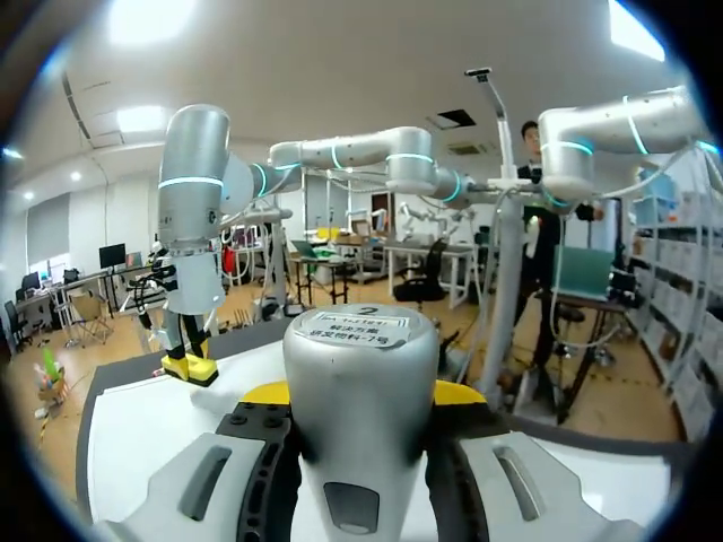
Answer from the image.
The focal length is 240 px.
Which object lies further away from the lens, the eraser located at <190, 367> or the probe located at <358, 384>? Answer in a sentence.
Looking at the eraser located at <190, 367> and the probe located at <358, 384>, the one further back is the eraser.
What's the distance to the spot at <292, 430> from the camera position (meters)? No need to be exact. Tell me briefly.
The spot at <292, 430> lies at roughly 0.07m from the camera.
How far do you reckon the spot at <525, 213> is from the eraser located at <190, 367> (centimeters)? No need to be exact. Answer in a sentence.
The Euclidean distance from the spot at <525, 213> to the eraser located at <190, 367> measures 110cm.
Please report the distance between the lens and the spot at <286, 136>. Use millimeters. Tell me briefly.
The spot at <286, 136> lies at roughly 3163mm from the camera.
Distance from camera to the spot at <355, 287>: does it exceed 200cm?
yes
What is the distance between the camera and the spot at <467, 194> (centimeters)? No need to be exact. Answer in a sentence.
The camera sees the spot at <467, 194> at a depth of 77cm.
